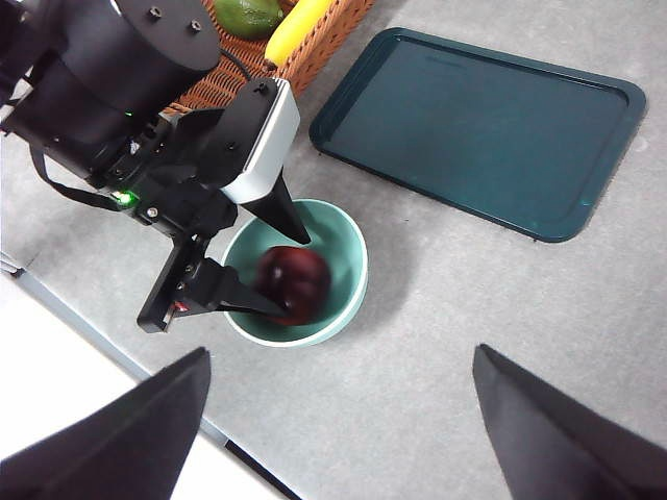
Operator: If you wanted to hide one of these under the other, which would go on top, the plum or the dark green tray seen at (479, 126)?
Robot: the dark green tray
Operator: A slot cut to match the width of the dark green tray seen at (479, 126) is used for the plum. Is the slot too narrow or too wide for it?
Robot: too wide
